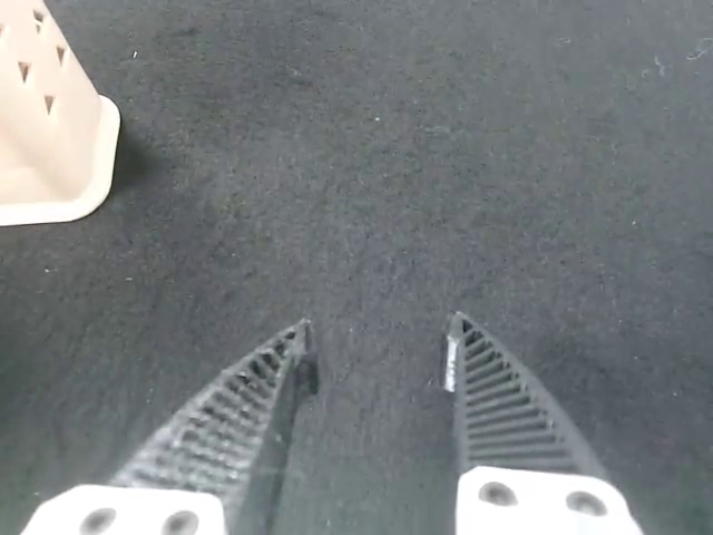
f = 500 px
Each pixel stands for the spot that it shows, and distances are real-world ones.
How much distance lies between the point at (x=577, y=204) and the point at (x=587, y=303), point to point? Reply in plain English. The point at (x=577, y=204) and the point at (x=587, y=303) sit about 4.8cm from each other.
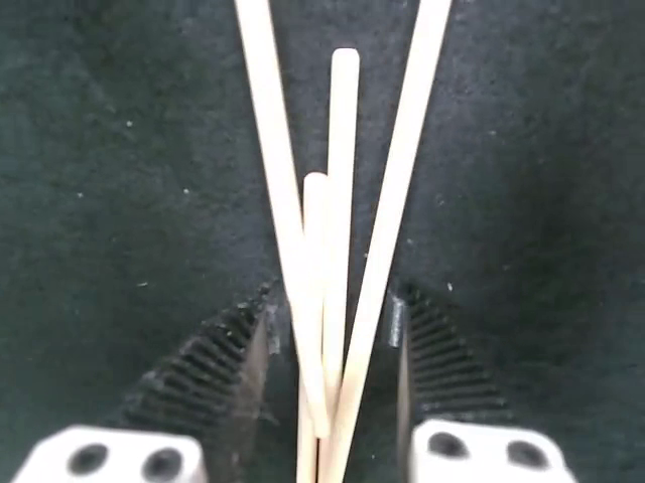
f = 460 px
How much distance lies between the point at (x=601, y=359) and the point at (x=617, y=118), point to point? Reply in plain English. The point at (x=601, y=359) and the point at (x=617, y=118) sit about 6.7cm from each other.
